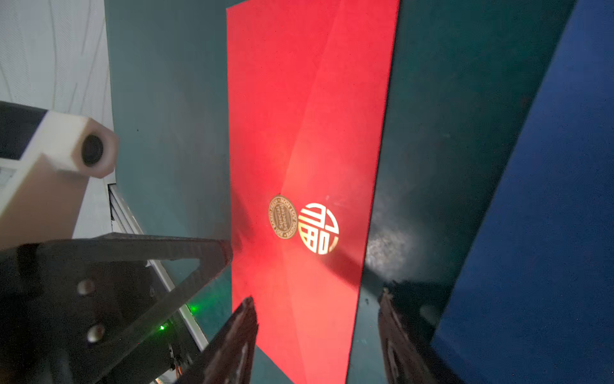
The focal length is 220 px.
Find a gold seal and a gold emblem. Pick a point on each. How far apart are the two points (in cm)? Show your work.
Gold seal: pixel (282, 211), depth: about 12.8 cm
Gold emblem: pixel (316, 234), depth: about 11.5 cm
Gap across the image: about 2.2 cm
Depth gap = 12.8 - 11.5 = 1.3 cm
Total distance = sqrt(gap across the image^2 + depth gap^2) = sqrt(2.2^2 + 1.3^2) = 2.6 cm
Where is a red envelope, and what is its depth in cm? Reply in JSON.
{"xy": [310, 52], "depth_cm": 10.0}
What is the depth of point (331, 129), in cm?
10.0
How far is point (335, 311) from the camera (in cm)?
11.5
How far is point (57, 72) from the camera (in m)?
0.296
